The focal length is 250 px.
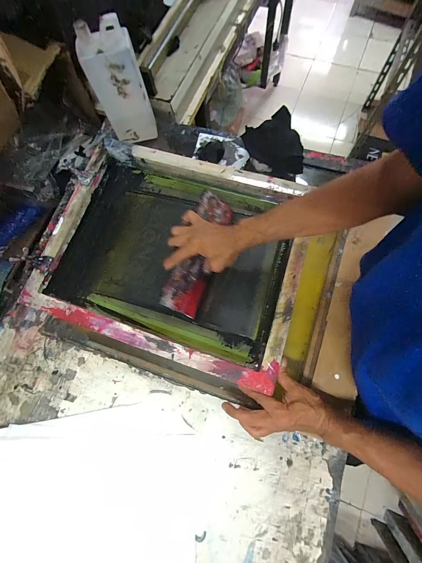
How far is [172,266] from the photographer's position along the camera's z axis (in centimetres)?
45.0

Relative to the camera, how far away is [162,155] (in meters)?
0.547

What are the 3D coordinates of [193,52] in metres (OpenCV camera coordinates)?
(-0.050, -0.640, 0.697)

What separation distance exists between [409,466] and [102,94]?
787mm

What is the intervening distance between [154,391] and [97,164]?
0.494 meters

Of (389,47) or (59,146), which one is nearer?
(59,146)

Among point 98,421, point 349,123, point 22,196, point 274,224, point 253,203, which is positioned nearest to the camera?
point 274,224

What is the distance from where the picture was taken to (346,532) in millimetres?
1003

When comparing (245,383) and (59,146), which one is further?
(59,146)

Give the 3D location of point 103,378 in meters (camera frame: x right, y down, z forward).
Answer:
(-0.207, 0.187, 0.480)

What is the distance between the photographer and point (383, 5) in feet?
5.053

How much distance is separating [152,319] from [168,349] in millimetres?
81

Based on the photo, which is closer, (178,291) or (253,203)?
(178,291)

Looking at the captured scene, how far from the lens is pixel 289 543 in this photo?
0.398 meters

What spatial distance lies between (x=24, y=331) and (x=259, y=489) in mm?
531

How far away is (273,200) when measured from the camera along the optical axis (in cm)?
53.3

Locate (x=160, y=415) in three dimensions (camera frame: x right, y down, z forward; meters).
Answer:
(-0.093, 0.246, 0.456)

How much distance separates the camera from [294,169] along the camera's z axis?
537mm

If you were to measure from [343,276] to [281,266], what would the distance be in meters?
0.124

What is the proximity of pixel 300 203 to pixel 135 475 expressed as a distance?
546 millimetres

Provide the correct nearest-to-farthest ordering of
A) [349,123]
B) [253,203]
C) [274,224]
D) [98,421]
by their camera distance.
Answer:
[274,224] → [98,421] → [253,203] → [349,123]

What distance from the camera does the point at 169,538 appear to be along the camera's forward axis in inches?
16.16

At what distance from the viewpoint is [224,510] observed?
0.414 meters
